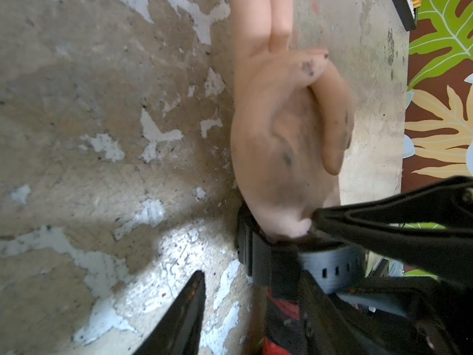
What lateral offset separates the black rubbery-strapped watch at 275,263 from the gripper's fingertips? Right 0.4in.
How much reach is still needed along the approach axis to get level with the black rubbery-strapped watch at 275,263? 0.4in.
